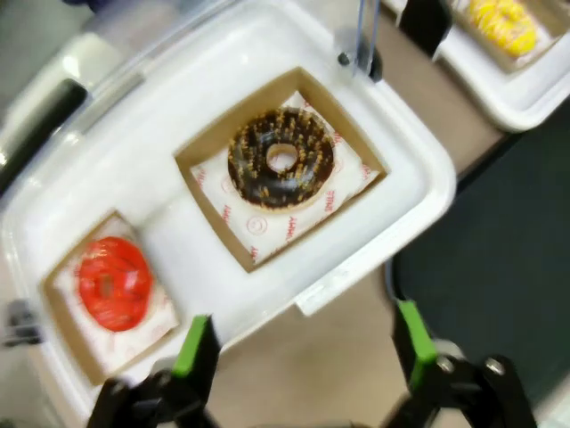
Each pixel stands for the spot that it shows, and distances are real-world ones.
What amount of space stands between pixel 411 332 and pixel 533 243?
10.06 inches

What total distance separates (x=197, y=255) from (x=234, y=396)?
0.143 m

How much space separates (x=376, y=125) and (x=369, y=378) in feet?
0.777

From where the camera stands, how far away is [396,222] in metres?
0.264

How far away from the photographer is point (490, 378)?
8.0cm

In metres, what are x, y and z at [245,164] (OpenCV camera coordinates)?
(-0.038, -0.055, 0.261)

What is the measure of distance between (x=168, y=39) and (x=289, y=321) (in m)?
0.322

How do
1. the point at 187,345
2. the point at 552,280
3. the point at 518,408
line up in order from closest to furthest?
the point at 518,408
the point at 187,345
the point at 552,280

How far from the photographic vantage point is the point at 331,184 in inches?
11.18

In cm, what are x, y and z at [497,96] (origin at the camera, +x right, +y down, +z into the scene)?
(21.1, -13.7, 26.2)

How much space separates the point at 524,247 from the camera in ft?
0.870

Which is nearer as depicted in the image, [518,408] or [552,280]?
[518,408]

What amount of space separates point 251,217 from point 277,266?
5.0 centimetres

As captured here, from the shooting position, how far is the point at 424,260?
27.7 centimetres

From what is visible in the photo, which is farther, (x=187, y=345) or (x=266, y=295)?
(x=266, y=295)

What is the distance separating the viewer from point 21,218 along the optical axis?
32.2 centimetres

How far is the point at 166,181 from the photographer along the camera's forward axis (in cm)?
30.9

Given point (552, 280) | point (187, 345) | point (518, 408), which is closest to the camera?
point (518, 408)

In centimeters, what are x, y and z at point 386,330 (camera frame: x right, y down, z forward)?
(8.7, 9.1, 27.6)

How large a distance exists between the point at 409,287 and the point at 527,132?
22.2 centimetres

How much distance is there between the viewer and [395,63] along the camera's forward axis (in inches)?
11.87

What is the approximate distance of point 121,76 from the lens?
29.1cm
